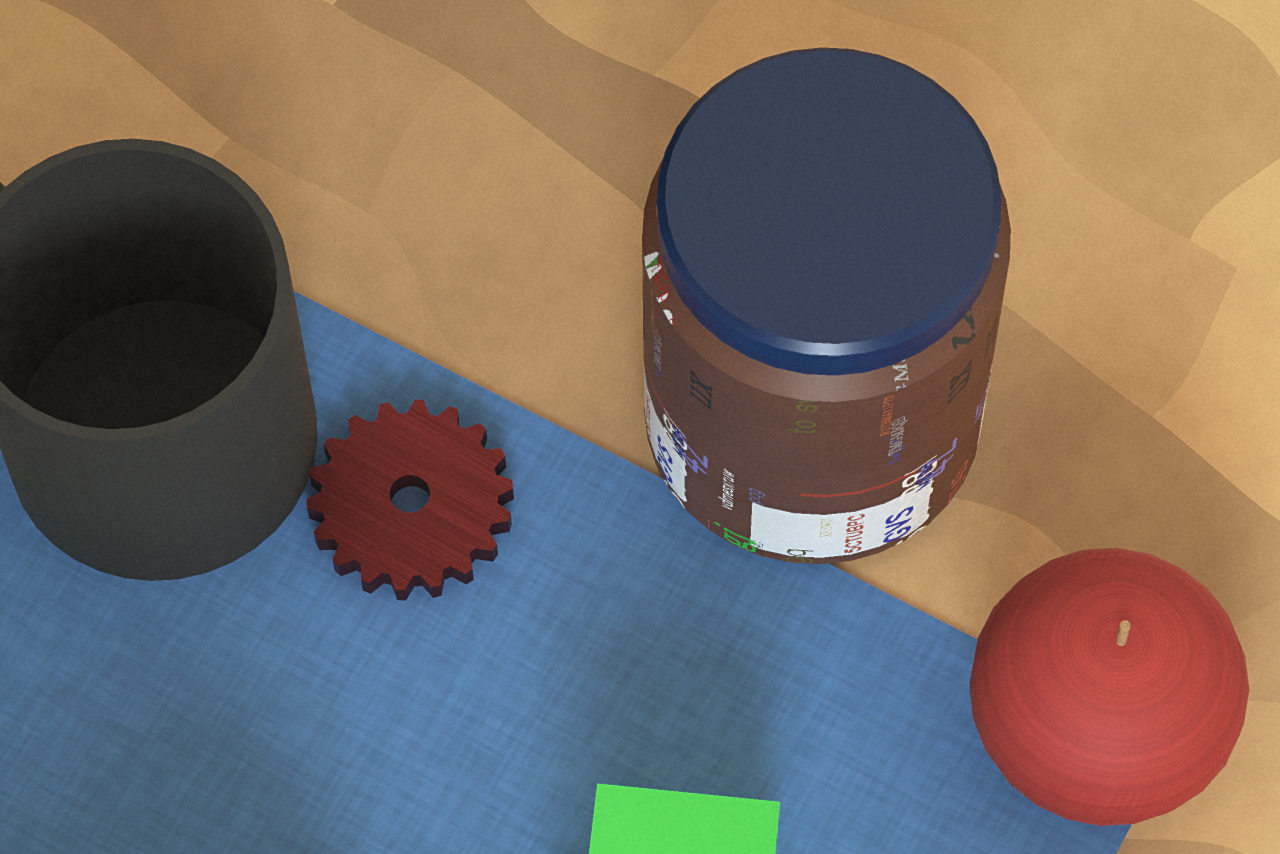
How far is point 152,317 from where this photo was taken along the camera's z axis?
1.111 meters

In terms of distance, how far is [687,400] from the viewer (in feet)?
3.357

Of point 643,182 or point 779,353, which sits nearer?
point 779,353

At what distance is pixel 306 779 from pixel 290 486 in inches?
2.96

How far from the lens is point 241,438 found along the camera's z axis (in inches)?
40.56

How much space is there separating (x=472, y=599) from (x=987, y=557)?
0.432 feet

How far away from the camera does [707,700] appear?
107.1cm

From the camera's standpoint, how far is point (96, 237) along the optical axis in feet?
3.521

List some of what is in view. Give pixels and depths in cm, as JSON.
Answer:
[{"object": "gear", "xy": [425, 531], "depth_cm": 108.2}]

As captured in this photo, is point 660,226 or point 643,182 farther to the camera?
point 643,182

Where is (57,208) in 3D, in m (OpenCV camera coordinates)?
(-0.144, -0.054, 1.051)

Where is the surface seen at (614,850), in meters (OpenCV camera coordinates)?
(-0.006, 0.100, 1.010)

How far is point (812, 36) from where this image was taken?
1.149 metres

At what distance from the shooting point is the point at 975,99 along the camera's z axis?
1.141 metres

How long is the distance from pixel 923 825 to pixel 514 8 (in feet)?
0.836

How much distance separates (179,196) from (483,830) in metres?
0.174

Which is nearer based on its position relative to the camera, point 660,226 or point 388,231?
point 660,226

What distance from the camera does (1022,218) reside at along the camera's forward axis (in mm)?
1127
